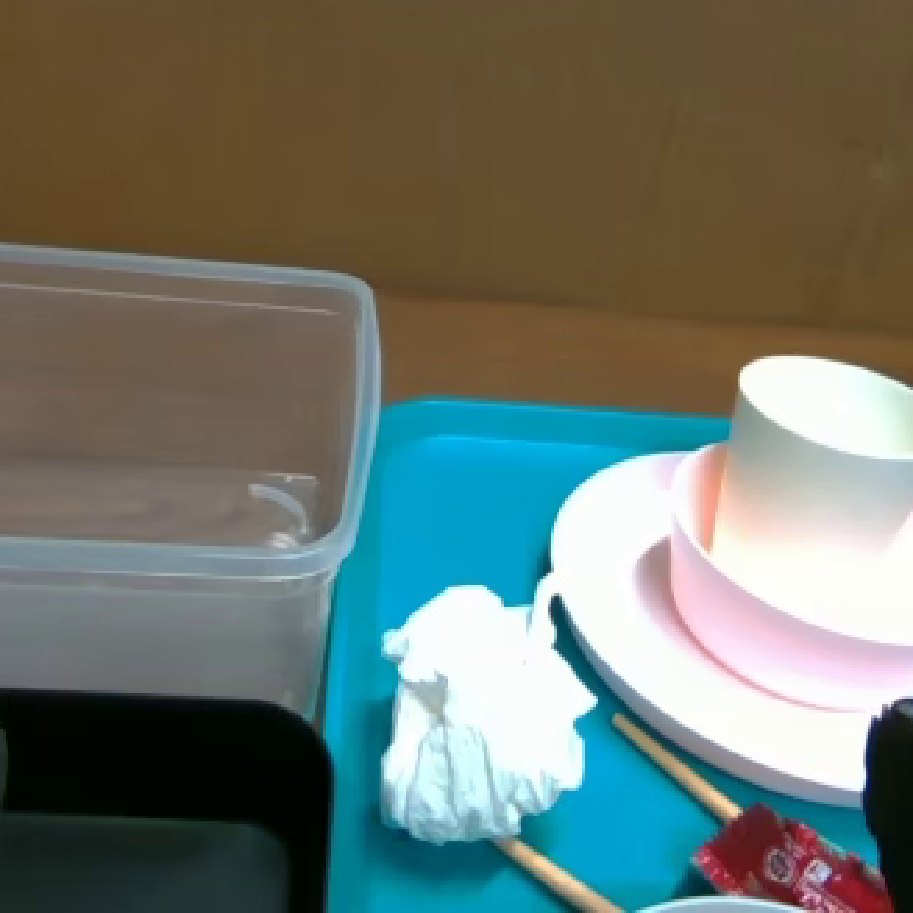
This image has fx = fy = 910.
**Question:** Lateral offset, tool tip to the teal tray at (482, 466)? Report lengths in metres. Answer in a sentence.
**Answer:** I need to move sideways to line up with the teal tray at (482, 466), and the move is 0.021 metres to the right.

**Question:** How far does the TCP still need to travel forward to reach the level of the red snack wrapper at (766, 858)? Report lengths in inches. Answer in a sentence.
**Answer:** Projected onto the approach axis, the distance from the fingertips to the red snack wrapper at (766, 858) comes to 3.6 inches.

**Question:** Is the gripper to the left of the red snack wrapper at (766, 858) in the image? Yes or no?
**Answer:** Yes

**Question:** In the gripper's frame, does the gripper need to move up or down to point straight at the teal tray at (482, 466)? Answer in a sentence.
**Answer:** For pointing at the teal tray at (482, 466), the required vertical shift in gripper coordinates is down.

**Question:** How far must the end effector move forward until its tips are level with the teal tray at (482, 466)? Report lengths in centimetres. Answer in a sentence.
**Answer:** Along the tool axis, the teal tray at (482, 466) sits beyond the tool tip by 31.5 centimetres.

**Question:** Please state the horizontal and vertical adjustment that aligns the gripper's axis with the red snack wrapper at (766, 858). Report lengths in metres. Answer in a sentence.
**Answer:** Aligning the claw with the red snack wrapper at (766, 858) in the end effector's frame takes 0.087 metres to the right and 0.138 metres down.

